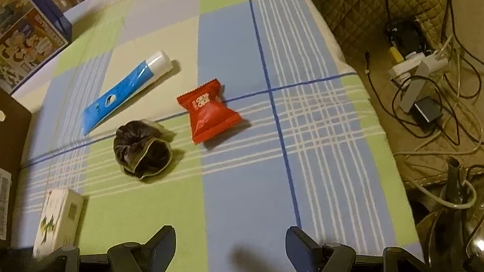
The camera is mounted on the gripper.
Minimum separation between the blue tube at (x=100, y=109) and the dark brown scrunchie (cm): 6.1 cm
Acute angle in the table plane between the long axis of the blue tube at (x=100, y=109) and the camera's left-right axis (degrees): 23 degrees
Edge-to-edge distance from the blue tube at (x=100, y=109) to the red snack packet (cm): 5.2 cm
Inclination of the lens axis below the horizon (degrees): 57 degrees
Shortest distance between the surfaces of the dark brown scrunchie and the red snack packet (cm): 2.3 cm
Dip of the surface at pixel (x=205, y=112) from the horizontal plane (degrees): 14 degrees
